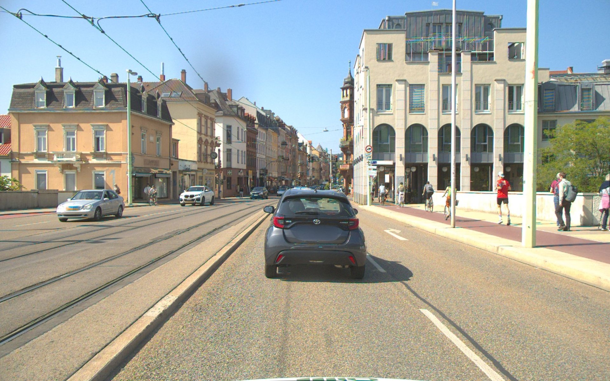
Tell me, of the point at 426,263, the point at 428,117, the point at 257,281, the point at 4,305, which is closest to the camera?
the point at 4,305

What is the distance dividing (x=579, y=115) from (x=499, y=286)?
43016 millimetres

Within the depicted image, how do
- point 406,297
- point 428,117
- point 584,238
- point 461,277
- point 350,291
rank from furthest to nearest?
point 428,117 → point 584,238 → point 461,277 → point 350,291 → point 406,297

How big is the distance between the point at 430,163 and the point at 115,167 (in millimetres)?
28378

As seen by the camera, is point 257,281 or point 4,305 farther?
point 257,281

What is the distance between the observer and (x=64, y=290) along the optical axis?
7300mm

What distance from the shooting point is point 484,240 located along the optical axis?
13872 mm

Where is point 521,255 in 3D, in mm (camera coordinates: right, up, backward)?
(4705, -1443, -11411)

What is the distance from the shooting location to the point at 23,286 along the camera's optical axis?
757 cm

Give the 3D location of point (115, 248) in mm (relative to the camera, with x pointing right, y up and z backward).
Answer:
(-4641, -1391, -12254)

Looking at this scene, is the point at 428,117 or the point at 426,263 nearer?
the point at 426,263

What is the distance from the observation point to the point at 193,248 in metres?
12.3

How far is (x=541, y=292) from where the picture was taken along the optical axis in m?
7.88

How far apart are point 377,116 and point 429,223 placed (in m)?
25.8

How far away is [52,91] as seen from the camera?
4793cm

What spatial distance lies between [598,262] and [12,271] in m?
10.5

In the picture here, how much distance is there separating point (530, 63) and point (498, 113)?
34.5m

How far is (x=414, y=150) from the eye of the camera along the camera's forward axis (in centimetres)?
4526

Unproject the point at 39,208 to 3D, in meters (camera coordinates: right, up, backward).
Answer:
(-18.92, -1.39, -35.89)

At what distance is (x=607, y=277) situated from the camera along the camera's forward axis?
27.2 feet

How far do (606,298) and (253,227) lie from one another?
1270cm

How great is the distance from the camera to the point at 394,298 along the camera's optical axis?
796 cm
